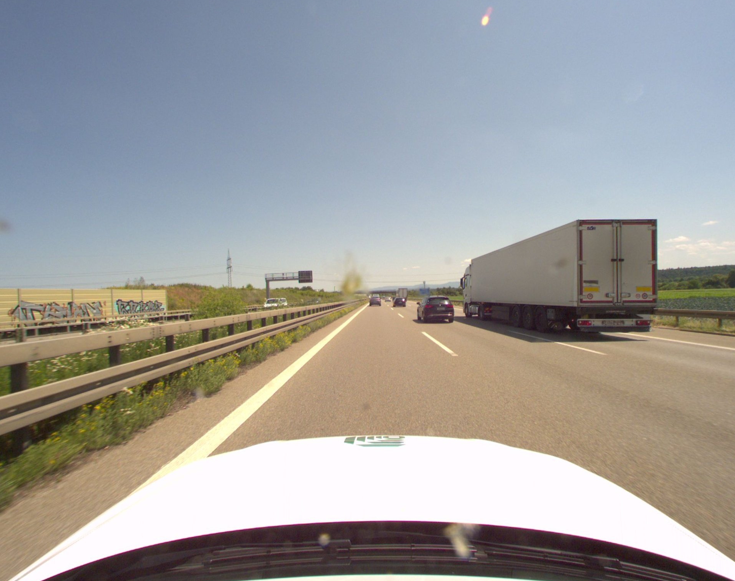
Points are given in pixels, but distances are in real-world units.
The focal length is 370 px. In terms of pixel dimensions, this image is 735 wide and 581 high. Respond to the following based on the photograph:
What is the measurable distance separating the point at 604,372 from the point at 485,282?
607 inches

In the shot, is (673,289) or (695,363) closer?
(695,363)

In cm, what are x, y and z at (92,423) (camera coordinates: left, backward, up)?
(287, -391, -137)

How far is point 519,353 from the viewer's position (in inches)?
392

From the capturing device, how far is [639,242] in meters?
11.2

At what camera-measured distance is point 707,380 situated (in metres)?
6.65

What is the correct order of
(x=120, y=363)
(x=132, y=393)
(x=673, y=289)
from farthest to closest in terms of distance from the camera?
(x=673, y=289) > (x=120, y=363) > (x=132, y=393)

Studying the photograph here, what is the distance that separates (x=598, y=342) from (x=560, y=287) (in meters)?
2.31

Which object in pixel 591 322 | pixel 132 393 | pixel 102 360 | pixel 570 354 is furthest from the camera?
pixel 591 322

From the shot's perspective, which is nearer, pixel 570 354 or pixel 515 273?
pixel 570 354

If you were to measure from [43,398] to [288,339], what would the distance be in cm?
779

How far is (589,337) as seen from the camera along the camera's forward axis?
1370cm

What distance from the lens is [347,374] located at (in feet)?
24.8

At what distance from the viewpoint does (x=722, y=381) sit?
6516 millimetres

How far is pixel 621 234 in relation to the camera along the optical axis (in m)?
11.2

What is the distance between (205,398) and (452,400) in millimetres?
3822

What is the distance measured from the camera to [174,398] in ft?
17.3

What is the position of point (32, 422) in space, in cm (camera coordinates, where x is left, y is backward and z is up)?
(300, -335, -117)

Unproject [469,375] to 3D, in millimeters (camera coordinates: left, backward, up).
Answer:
(-2025, -7346, -1665)

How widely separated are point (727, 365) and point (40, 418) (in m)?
11.6

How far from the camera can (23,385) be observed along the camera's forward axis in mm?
4159

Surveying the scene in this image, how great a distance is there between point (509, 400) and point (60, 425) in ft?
18.2

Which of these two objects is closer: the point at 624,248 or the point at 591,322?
the point at 624,248
